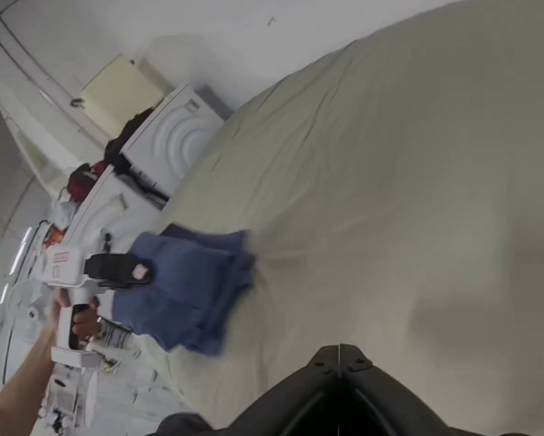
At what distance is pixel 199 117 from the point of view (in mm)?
1408

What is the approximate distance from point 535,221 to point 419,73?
34.7 centimetres

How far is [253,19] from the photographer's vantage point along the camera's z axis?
1.013 meters

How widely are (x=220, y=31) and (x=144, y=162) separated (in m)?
0.748

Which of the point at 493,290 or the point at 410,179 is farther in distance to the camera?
the point at 410,179

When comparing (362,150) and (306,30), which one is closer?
(362,150)

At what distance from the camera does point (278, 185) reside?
0.438m

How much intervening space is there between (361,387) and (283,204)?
0.335m

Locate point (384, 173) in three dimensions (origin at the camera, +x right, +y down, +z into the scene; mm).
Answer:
(126, -52, 274)

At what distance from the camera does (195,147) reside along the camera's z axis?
138.1cm

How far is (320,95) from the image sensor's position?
1.922ft

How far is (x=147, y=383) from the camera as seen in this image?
1.459m

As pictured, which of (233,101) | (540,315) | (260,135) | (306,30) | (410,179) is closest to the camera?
(540,315)

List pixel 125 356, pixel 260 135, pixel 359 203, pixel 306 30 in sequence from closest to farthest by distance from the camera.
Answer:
pixel 359 203 → pixel 260 135 → pixel 306 30 → pixel 125 356

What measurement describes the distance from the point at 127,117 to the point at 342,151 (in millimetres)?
1490

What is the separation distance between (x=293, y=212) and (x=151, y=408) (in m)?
1.745

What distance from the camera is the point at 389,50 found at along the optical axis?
0.517 metres

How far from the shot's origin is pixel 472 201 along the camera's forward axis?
17.5cm

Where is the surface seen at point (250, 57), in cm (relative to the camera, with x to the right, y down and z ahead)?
(-15.3, -82.5, 120.7)

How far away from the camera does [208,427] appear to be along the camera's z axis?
31.0 centimetres

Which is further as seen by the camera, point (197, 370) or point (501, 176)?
point (197, 370)

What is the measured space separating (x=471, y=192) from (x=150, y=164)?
131.8 centimetres

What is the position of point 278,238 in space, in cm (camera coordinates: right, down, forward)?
(0.8, 2.8, 35.1)
